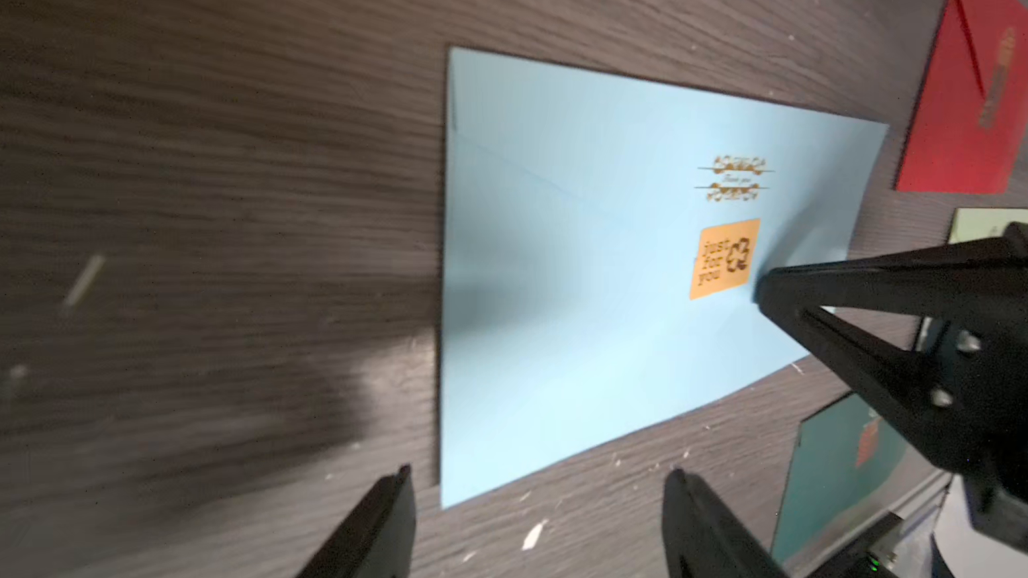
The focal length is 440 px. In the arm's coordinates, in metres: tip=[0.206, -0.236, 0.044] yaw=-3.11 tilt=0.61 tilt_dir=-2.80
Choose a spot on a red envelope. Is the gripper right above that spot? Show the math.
Red envelope: pixel (980, 91)
Where the gripper would land: (462, 420)
Gap right in the image: about 0.345 m
Gap up in the image: about 0.085 m
Image right, in the arm's axes = (cos(yaw), sin(yaw)) = (cos(-3.11), sin(-3.11)) = (-1.000, -0.032)
Image up, in the arm's axes = (-sin(yaw), cos(yaw)) = (0.032, -1.000)
Move = gap right * image right + gap up * image up = 0.345 * (-1.000, -0.032) + 0.085 * (0.032, -1.000) = (-0.342, -0.096) m
New position = tip + move = (0.206, -0.236) + (-0.342, -0.096) = (-0.136, -0.332) m
Length of the move = sqrt((-0.342)^2 + (-0.096)^2) = 0.355 m
Lined up (within 0.02 m)? 0.355 >= 0.02, so no
